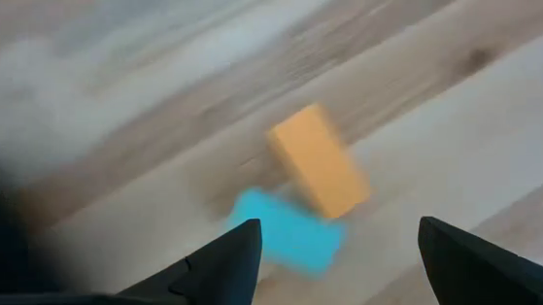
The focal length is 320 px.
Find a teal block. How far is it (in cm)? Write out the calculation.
Position in the image: (302, 238)
Edges: (232, 212), (334, 253)
Span in the image = sqrt((334 - 232)**2 + (253 - 212)**2) = 110 px
True span ~ 6.5 cm
Depth = focal length * true span / span in the image = 320 * 6.5 / 110 = 18.9 cm
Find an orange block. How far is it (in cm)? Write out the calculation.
Position in the image: (304, 139)
Edges: (291, 116), (348, 211)
Span in the image = sqrt((348 - 291)**2 + (211 - 116)**2) = 111 px
True span ~ 6.3 cm
Depth = focal length * true span / span in the image = 320 * 6.3 / 111 = 18.2 cm
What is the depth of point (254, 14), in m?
0.175
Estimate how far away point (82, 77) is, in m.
0.168
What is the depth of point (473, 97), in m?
0.199
